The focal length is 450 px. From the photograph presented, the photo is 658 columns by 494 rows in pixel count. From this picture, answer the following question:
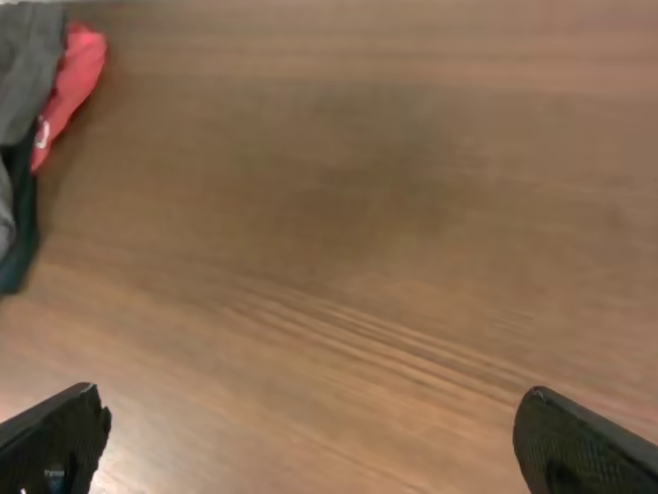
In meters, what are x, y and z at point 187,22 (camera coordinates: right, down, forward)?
(-0.199, -0.314, 0.610)

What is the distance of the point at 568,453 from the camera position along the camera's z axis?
79 millimetres

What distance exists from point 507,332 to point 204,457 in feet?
0.83

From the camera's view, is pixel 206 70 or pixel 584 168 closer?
pixel 584 168

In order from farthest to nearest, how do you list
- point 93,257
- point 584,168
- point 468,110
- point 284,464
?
point 93,257 > point 468,110 > point 584,168 > point 284,464

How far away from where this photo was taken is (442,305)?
348mm

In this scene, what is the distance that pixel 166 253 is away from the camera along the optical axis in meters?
0.45

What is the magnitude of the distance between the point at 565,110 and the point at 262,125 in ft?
0.96

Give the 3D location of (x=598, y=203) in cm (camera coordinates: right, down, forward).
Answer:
(20.5, -3.3, 34.7)

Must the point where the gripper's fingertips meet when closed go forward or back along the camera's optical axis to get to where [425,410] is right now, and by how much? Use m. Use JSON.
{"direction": "forward", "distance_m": 0.225}

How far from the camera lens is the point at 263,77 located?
51.6cm

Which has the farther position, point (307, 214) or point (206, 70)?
point (206, 70)

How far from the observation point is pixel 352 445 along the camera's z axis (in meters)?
0.32

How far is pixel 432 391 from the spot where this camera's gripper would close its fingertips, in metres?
0.25

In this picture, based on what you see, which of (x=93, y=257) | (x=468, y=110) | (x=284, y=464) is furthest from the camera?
(x=93, y=257)

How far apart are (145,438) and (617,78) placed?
1.656 feet

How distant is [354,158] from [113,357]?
0.983 feet

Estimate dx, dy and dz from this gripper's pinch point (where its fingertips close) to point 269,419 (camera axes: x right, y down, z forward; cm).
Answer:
(-4.3, 10.1, 25.4)

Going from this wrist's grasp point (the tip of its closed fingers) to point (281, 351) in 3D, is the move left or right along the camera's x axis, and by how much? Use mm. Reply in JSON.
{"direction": "left", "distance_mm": 35}

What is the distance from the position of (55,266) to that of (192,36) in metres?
0.35

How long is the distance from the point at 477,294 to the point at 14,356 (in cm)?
46.3

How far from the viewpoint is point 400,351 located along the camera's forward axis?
0.34 m

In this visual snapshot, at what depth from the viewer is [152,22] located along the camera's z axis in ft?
2.09

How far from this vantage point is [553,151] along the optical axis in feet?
1.23

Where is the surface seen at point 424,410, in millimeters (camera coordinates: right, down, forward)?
(67, 117, 320)

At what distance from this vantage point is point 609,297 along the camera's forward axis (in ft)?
1.04

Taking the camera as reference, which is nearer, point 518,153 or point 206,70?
point 518,153
